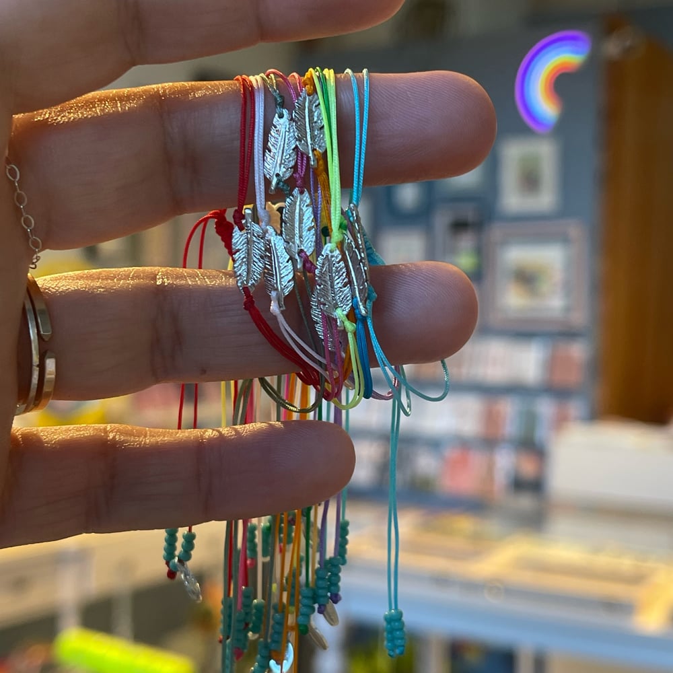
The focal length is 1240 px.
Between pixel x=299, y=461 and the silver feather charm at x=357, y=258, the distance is 0.035 metres.
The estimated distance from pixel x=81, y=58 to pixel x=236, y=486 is 0.071 metres.
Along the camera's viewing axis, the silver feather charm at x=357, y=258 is 0.188 metres out.
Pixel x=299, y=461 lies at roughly 0.198 metres from the camera.
